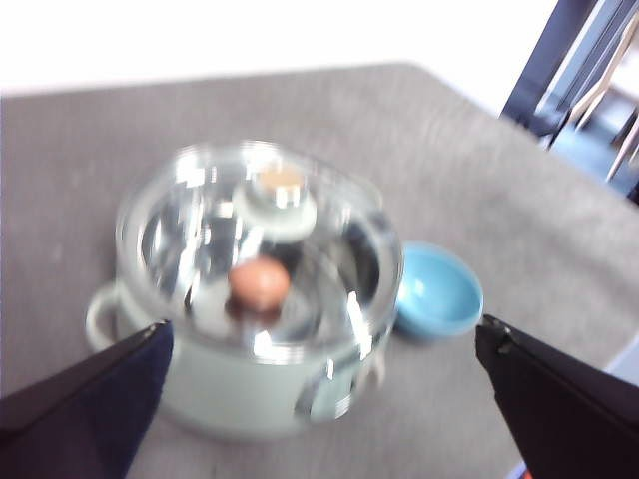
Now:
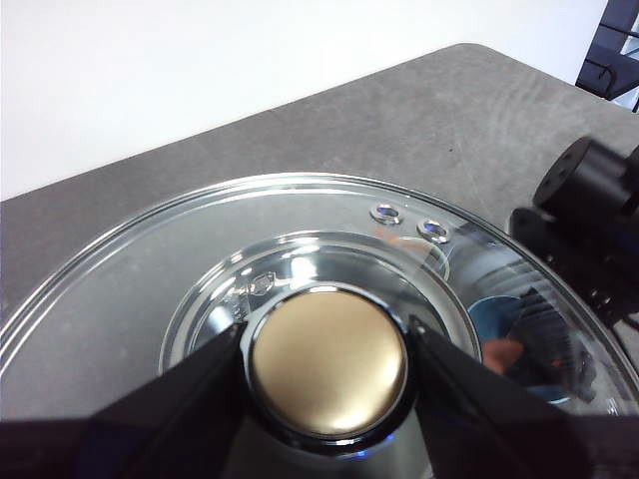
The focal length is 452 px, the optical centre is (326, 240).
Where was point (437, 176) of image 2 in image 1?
[377, 160]
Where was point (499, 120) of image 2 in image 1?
[433, 126]
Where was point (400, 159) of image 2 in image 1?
[345, 141]
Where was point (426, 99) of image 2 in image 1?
[373, 98]
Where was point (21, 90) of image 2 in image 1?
out of view
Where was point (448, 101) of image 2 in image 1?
[391, 103]
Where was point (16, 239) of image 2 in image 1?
out of view
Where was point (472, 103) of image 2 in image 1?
[412, 108]
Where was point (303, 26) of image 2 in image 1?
out of view
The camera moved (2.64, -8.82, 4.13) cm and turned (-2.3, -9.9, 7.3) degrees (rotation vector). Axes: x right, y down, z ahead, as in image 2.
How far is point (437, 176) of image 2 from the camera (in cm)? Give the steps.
In image 1: (377, 160)
Lens distortion: small
Corrected for the turn = (377, 160) rotated by (2.3, 9.9, -7.3) degrees = (447, 127)
Shift in y = 127 - 176 = -49 px
Pixels from centre = 127 - 240 = -113 px
Depth = (focal length × move down - pixels from centre × move ahead) / shift = (452 × (-8.82) - (-113) × 4.13) / (-49) = (-3986.64 - (-466.69)) / (-49) = -3519.95 / (-49) = 71.8 cm
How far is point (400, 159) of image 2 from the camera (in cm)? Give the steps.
In image 1: (345, 141)
Lens distortion: small
Corrected for the turn = (345, 141) rotated by (2.3, 9.9, -7.3) degrees = (411, 113)
Shift in y = 113 - 159 = -46 px
Pixels from centre = 113 - 240 = -127 px
Depth = (focal length × move down - pixels from centre × move ahead) / shift = (452 × (-8.82) - (-127) × 4.13) / (-46) = (-3986.64 - (-524.51)) / (-46) = -3462.13 / (-46) = 75.3 cm
